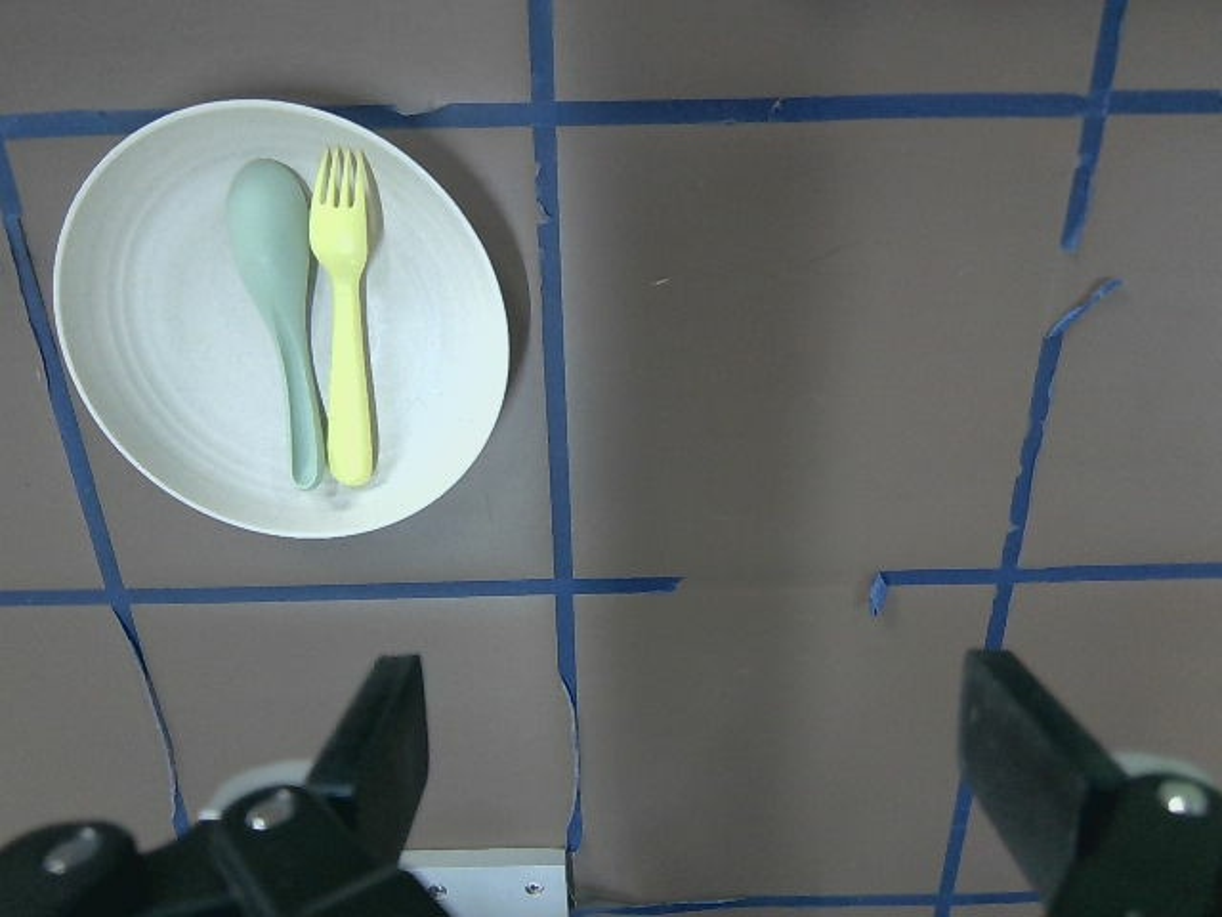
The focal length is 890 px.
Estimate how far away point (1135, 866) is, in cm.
8.4
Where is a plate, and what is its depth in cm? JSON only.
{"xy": [167, 348], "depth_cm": 41.9}
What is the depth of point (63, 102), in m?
0.381
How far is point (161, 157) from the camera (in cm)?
38.3
